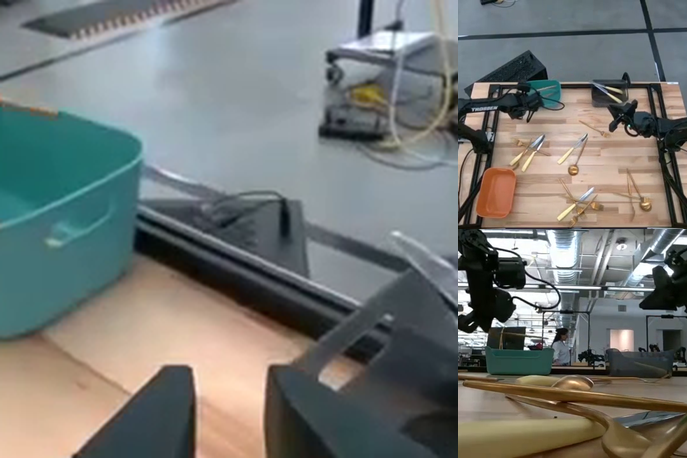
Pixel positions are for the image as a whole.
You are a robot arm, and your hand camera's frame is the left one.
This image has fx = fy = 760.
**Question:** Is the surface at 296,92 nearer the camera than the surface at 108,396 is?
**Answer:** No

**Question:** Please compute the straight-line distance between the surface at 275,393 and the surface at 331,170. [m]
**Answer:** 2.5 m

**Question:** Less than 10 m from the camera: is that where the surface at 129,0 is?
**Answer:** Yes

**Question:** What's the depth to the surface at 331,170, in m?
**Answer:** 2.6 m

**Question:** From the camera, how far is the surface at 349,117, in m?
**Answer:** 2.9 m

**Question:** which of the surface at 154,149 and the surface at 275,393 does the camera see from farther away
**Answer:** The surface at 154,149

